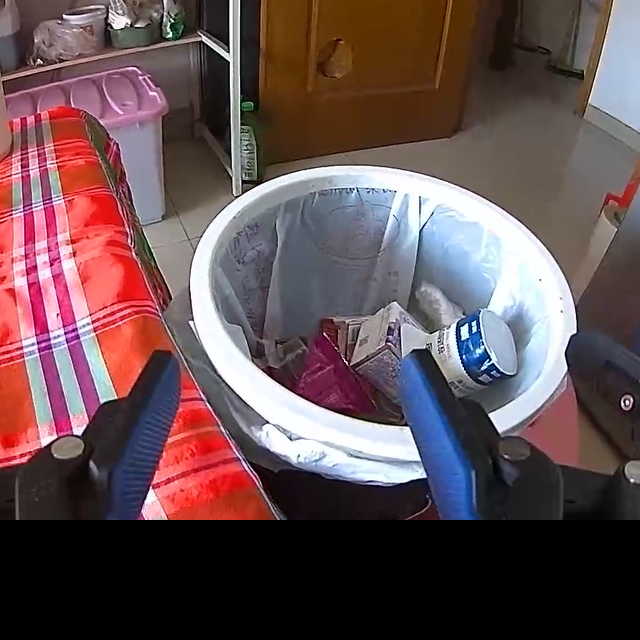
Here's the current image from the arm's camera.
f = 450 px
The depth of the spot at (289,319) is 382 millimetres.
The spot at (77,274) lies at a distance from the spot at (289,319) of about 186 millimetres.
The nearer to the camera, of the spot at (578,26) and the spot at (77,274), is the spot at (77,274).
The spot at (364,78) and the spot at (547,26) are 2332 millimetres apart.
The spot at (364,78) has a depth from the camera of 1313 millimetres.
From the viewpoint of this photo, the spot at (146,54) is 1186 millimetres away.
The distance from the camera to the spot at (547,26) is 2675 millimetres.
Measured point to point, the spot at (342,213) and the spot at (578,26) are 3642 millimetres apart.
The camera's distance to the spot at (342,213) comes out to 369 millimetres.
